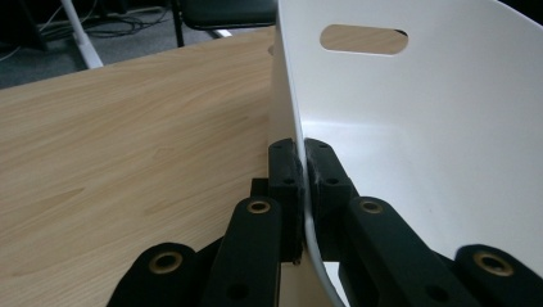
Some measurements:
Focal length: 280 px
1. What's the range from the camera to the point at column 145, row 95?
It's about 34.0 cm away.
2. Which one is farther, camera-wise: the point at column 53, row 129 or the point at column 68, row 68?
The point at column 68, row 68.
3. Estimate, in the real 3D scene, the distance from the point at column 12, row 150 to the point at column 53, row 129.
About 3.9 cm.
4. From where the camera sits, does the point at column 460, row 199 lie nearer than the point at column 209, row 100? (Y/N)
Y
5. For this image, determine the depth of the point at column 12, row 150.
It's roughly 26.6 cm from the lens.
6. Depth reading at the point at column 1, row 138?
About 27.7 cm.
